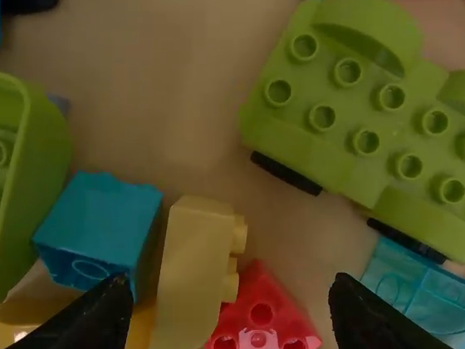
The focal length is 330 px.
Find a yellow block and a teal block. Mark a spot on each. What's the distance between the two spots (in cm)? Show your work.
Yellow block: at (191, 277), depth ≈ 9.8 cm
Teal block: at (99, 224), depth ≈ 10.8 cm
Gap across the image ≈ 3.5 cm
Depth gap = 10.8 − 9.8 = 1.0 cm
Distance = √(gap across the image² + depth gap²) = √(3.5² + 1.0²) = 3.6 cm
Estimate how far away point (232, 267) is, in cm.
10.4
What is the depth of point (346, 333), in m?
0.08
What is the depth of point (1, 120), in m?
0.11
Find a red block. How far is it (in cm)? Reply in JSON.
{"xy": [262, 324], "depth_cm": 10.7}
